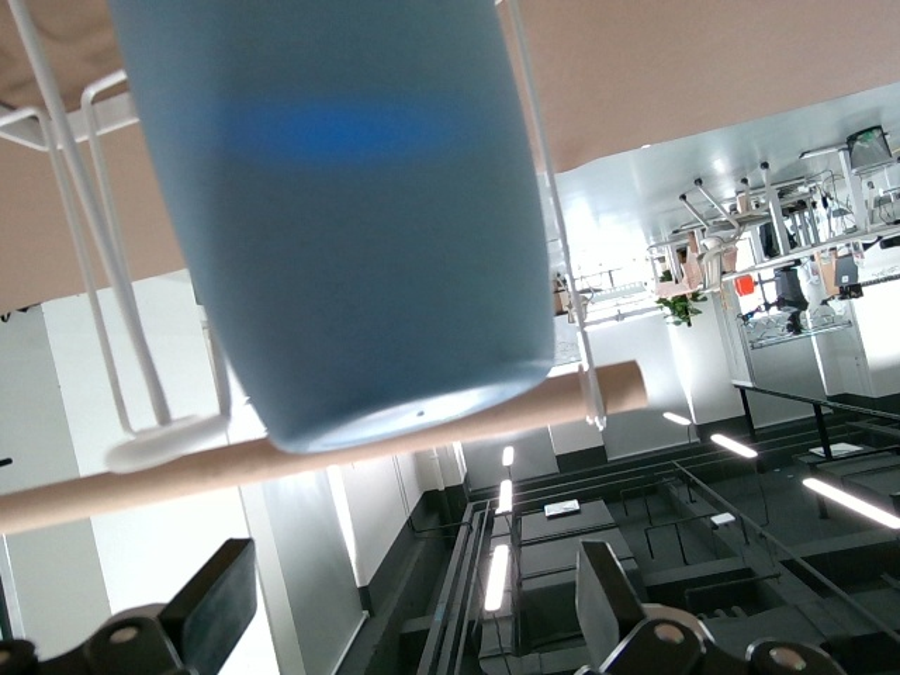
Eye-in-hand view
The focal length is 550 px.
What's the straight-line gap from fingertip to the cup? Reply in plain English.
The separation between the fingertips and the cup measures 113 millimeters.

